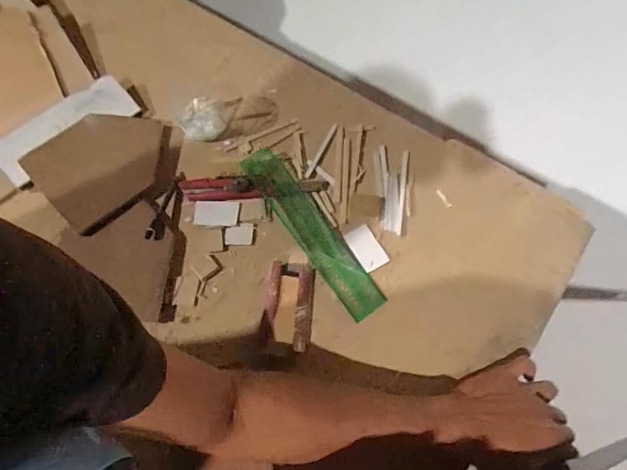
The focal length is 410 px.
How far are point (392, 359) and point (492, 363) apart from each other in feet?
0.349

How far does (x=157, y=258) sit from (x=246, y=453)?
24.7 cm

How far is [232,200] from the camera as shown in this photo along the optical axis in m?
0.516

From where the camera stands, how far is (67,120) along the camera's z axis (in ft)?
1.820

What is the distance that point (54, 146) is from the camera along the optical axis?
21.18 inches

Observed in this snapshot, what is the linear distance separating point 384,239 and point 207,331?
234 mm

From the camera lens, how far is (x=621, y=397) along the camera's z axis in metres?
0.830

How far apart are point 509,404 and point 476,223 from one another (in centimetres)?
20.6

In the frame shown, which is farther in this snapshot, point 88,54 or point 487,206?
point 88,54

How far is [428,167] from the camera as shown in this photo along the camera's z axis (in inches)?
20.86

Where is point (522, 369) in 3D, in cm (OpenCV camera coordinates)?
(21.9, 14.1, 42.8)

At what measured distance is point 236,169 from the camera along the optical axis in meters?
0.528

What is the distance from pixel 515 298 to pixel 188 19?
2.051 ft

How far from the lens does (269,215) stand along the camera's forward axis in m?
0.512

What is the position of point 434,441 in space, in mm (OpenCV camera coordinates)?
(110, 187, 371)

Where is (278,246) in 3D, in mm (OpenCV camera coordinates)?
(-42, 14, 498)

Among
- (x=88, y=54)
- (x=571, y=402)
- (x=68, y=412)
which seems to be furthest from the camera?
(x=571, y=402)

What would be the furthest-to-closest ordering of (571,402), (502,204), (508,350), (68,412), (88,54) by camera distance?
1. (571,402)
2. (88,54)
3. (502,204)
4. (508,350)
5. (68,412)

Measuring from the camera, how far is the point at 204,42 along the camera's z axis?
0.662 metres

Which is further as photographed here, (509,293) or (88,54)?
(88,54)

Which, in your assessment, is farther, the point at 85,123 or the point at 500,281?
the point at 85,123

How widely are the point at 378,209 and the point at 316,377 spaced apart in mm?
213

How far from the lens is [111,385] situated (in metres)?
0.286
